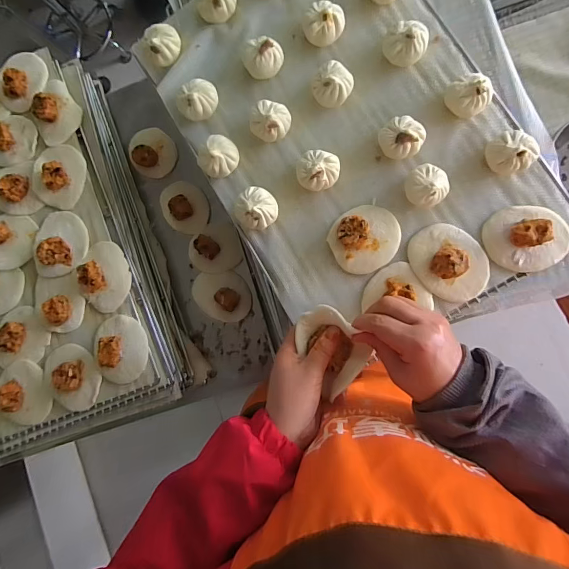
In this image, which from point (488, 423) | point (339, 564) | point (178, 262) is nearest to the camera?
point (339, 564)

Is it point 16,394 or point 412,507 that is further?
point 16,394

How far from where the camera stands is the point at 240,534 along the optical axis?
0.33 meters

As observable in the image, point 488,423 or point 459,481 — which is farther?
point 488,423

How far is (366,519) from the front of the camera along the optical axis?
0.25 meters

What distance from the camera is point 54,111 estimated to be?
22.74 inches

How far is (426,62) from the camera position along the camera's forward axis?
0.50 meters

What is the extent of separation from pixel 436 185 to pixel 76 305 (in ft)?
1.86

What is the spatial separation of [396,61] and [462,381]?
41.1 centimetres

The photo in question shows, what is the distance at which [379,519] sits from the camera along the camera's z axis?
0.809 ft

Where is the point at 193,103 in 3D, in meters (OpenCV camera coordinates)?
(-0.127, -0.254, 0.498)

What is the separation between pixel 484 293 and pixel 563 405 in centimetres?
110.9

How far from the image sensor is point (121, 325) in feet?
1.94

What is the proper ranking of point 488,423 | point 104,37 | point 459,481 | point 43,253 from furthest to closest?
point 104,37 > point 43,253 > point 488,423 > point 459,481

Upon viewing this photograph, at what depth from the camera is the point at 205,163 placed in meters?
0.50

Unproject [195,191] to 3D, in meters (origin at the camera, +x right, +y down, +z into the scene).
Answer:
(-0.167, -0.176, 0.678)

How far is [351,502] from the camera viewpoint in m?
0.26

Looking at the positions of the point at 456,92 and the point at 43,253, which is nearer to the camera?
the point at 456,92

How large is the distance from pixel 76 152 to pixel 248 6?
0.36 m

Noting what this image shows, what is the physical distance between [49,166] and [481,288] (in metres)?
0.66

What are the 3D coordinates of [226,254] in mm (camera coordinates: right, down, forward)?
(-106, -56, 669)

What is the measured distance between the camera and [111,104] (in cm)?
69.2

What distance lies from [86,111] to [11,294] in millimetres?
332
